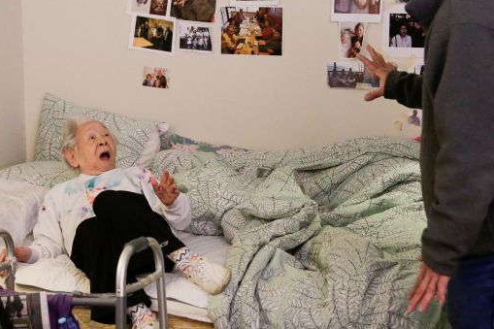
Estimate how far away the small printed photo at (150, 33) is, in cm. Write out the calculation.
Opposite edges: (133, 31), (173, 36)
Actual size ≈ 17.7 cm
Apparent size = √((173 − 133)² + (36 − 31)²) = 40 px
Focal length ≈ 860 px
Depth = focal length × actual size ÷ apparent size = 860 × 17.7 ÷ 40 = 380.6 cm
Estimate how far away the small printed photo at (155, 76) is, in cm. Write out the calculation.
Opposite edges: (142, 78), (169, 78)
Actual size ≈ 11.8 cm
Apparent size = 169 − 142 = 27 px
Depth = focal length × actual size ÷ apparent size = 860 × 11.8 ÷ 27 = 375.9 cm
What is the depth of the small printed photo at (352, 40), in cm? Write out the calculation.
Opposite edges: (352, 22), (352, 58)
Actual size ≈ 14.9 cm
Apparent size = 58 − 22 = 36 px
Depth = focal length × actual size ÷ apparent size = 860 × 14.9 ÷ 36 = 355.9 cm
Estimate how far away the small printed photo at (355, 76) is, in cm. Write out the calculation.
Opposite edges: (326, 79), (377, 79)
Actual size ≈ 21.1 cm
Apparent size = 377 − 326 = 51 px
Depth = focal length × actual size ÷ apparent size = 860 × 21.1 ÷ 51 = 355.8 cm
